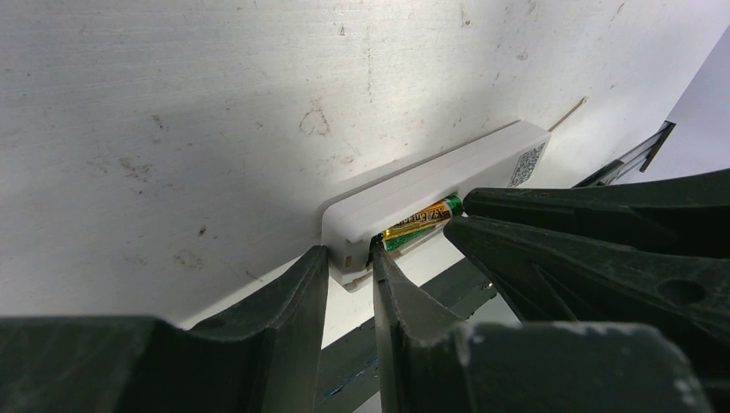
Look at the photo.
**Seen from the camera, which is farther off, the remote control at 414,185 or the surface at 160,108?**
That's the remote control at 414,185.

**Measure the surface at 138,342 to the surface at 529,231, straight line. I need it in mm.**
Approximately 130 millimeters.

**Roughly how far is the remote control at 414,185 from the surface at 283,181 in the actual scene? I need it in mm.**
They're about 58 millimeters apart.

